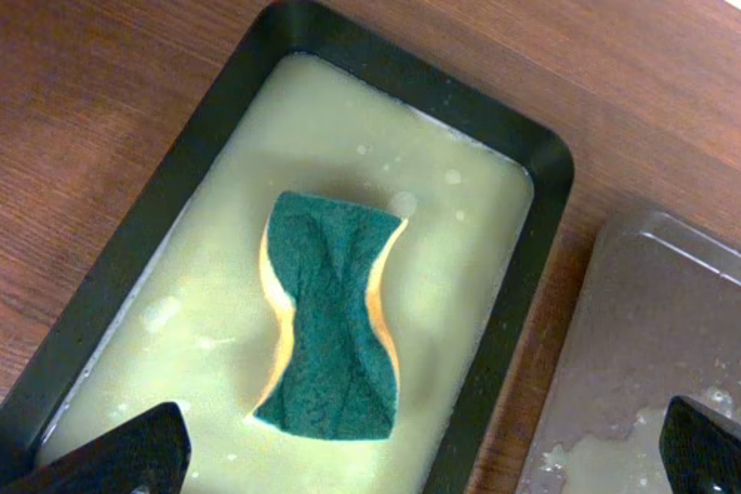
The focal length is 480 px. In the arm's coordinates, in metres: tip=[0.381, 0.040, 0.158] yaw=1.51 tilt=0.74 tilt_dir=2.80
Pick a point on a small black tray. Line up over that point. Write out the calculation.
Small black tray: at (297, 27)
Spot straight below the gripper: (354, 398)
Gap right in the image ≈ -0.039 m
Gap up in the image ≈ 0.200 m
Image right, in the arm's axes = (cos(yaw), sin(yaw)) = (cos(1.51), sin(1.51)) = (0.061, 0.998)
Image up, in the arm's axes = (-sin(yaw), cos(yaw)) = (-0.998, 0.061)
Move = gap right × image right + gap up × image up = -0.039 × (0.061, 0.998) + 0.200 × (-0.998, 0.061) = (-0.202, -0.027) m
Goal = tip + move = (0.381, 0.040) + (-0.202, -0.027) = (0.179, 0.013) m
Distance to move = √((-0.202)² + (-0.027)²) = 0.204 m
Lined up to begin with (within 0.02 m)? 0.204 ≥ 0.02, so no
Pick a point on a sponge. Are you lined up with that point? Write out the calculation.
Sponge: at (329, 395)
Spot straight below the gripper: (354, 398)
Gap right in the image ≈ -0.011 m
Gap up in the image ≈ 0.001 m
Image right, in the arm's axes = (cos(yaw), sin(yaw)) = (cos(1.51), sin(1.51)) = (0.061, 0.998)
Image up, in the arm's axes = (-sin(yaw), cos(yaw)) = (-0.998, 0.061)
Move = gap right × image right + gap up × image up = -0.011 × (0.061, 0.998) + 0.001 × (-0.998, 0.061) = (-0.002, -0.011) m
Goal = tip + move = (0.381, 0.040) + (-0.002, -0.011) = (0.379, 0.029) m
Distance to move = √((-0.002)² + (-0.011)²) = 0.011 m
Lined up (within 0.02 m)? 0.011 < 0.02, so yes
